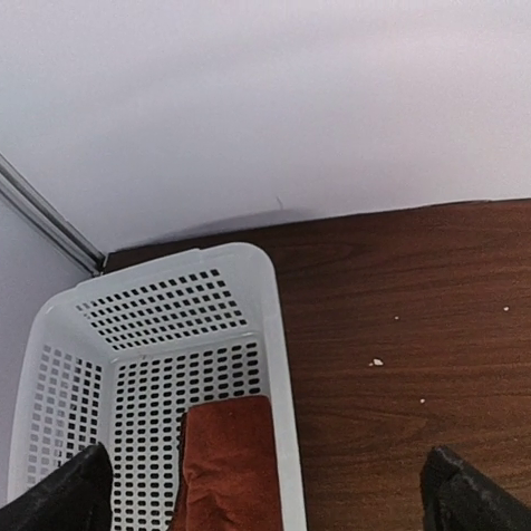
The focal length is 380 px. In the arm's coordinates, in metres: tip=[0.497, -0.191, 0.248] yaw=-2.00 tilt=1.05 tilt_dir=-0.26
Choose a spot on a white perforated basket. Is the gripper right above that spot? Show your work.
White perforated basket: pixel (155, 339)
Where the gripper would land: (346, 493)
Gap right in the image ≈ -0.191 m
Gap up in the image ≈ 0.161 m
Image right, in the arm's axes = (cos(yaw), sin(yaw)) = (cos(-2.00), sin(-2.00)) = (-0.416, -0.909)
Image up, in the arm's axes = (-sin(yaw), cos(yaw)) = (0.909, -0.416)
Move = gap right × image right + gap up × image up = -0.191 × (-0.416, -0.909) + 0.161 × (0.909, -0.416) = (0.226, 0.107) m
Target = tip + move = (0.497, -0.191) + (0.226, 0.107) = (0.723, -0.084) m
Length of the move = √(0.226² + 0.107²) = 0.250 m
Lined up (within 0.02 m)? 0.250 ≥ 0.02, so no
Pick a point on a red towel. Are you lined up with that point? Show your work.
Red towel: pixel (229, 496)
Where the gripper would land: (346, 493)
Gap right in the image ≈ -0.081 m
Gap up in the image ≈ -0.003 m
Image right, in the arm's axes = (cos(yaw), sin(yaw)) = (cos(-2.00), sin(-2.00)) = (-0.416, -0.909)
Image up, in the arm's axes = (-sin(yaw), cos(yaw)) = (0.909, -0.416)
Move = gap right × image right + gap up × image up = -0.081 × (-0.416, -0.909) + (-0.003) × (0.909, -0.416) = (0.031, 0.075) m
Target = tip + move = (0.497, -0.191) + (0.031, 0.075) = (0.528, -0.116) m
Length of the move = √(0.031² + 0.075²) = 0.081 m
Lined up (within 0.02 m)? 0.081 ≥ 0.02, so no
